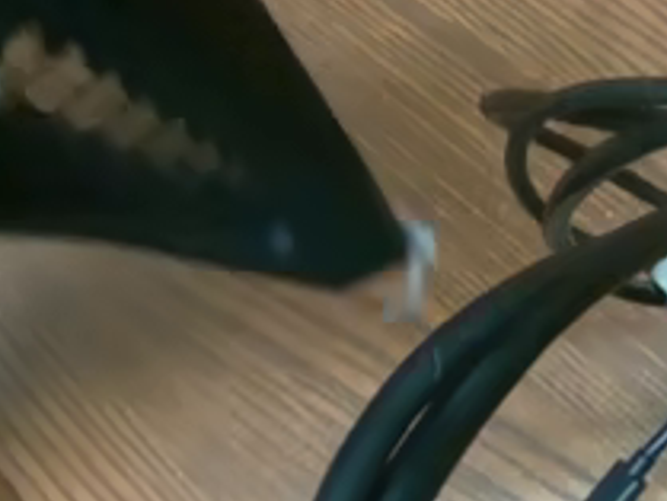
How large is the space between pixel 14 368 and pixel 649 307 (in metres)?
0.280

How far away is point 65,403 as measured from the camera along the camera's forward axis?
455 mm

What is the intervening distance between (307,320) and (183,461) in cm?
7.9

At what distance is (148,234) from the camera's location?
0.132m

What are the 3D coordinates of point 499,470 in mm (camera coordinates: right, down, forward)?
(61, 81, 375)

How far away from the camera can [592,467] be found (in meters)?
0.363

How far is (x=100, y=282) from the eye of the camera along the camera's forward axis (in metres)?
0.466

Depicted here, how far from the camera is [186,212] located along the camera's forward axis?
131 millimetres

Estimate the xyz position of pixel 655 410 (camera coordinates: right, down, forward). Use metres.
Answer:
(0.113, 0.056, 0.361)

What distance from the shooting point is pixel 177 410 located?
0.433 meters

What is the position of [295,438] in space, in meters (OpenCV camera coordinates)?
(-0.015, 0.075, 0.409)

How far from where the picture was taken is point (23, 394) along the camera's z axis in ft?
1.526

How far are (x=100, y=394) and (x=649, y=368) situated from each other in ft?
0.757

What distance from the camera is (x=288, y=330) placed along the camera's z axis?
0.424 meters

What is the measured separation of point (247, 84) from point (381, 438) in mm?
45

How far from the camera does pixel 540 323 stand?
93 millimetres
